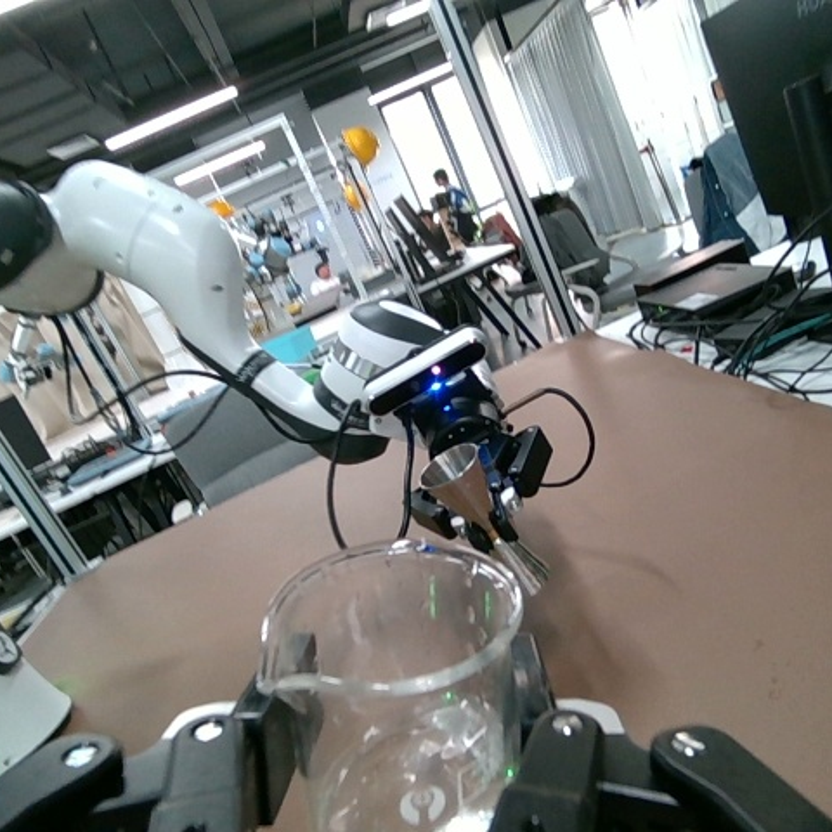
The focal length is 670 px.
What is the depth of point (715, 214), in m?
2.557
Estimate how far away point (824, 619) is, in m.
0.464
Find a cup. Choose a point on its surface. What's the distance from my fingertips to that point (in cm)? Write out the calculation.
Where the fingertips would meet: at (409, 663), depth ~ 16.4 cm
Cup: at (389, 637), depth ~ 16.1 cm
Forward = object depth - fingertip depth = 16.1 - 16.4 = -0.3 cm
Right of the fingertips ~ -0.5 cm
Down from the fingertips ~ -0.7 cm
Distance = sqrt(forward**2 + right**2 + down**2) = sqrt((-0.3)**2 + (-0.5)**2 + (-0.7)**2) = 0.9 cm
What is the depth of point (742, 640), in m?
0.479
